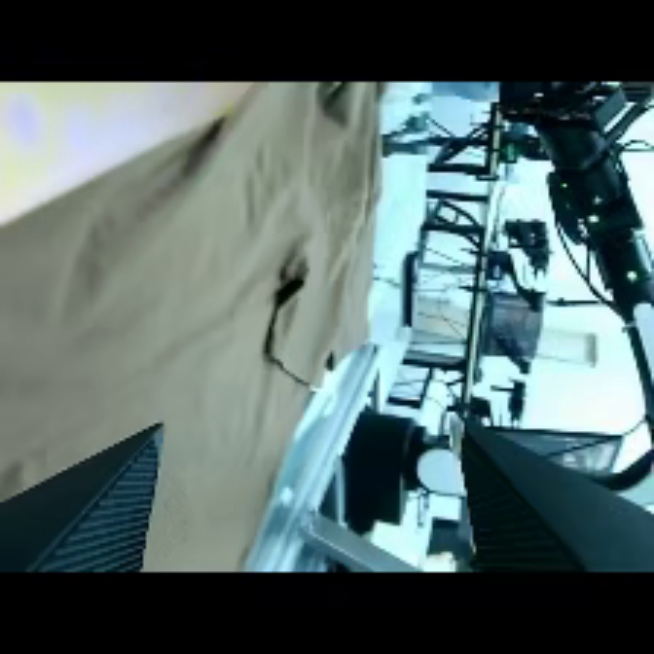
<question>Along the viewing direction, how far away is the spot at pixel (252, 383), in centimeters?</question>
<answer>58.0</answer>
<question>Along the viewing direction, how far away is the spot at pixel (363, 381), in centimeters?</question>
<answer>90.7</answer>
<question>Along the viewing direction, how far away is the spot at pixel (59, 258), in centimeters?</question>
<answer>32.3</answer>
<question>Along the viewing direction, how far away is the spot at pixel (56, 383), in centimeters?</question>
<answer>33.8</answer>
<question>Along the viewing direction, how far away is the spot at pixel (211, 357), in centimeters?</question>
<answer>49.9</answer>
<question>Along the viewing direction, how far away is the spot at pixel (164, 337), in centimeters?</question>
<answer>43.1</answer>
